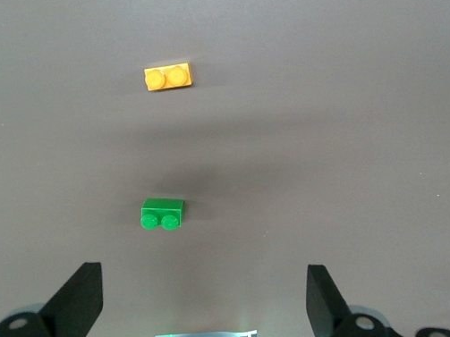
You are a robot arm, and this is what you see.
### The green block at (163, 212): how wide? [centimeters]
about 6.2 centimeters

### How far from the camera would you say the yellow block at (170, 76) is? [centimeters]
about 48.2 centimeters

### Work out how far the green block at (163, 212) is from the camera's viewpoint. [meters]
about 0.538 meters

